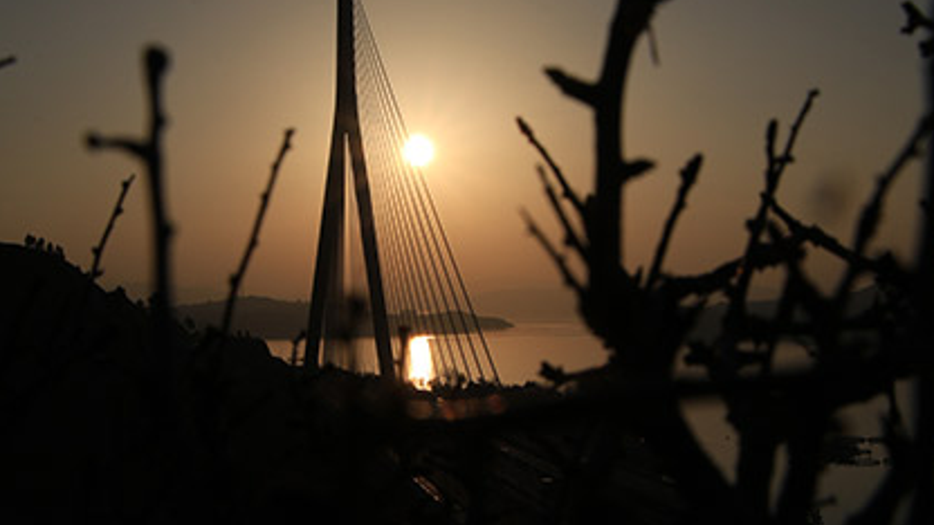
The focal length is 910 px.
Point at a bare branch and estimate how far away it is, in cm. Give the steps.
Position in the image: (158, 225)
Edge pixels: (144, 50), (162, 422)
Size in the image = sqrt((162 - 144)^2 + (422 - 50)^2) = 372 px
Physical size: about 20.0 cm
Depth = focal length * physical size / size in the image = 910 * 20.0 / 372 = 48.9 cm
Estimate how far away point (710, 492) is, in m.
0.59
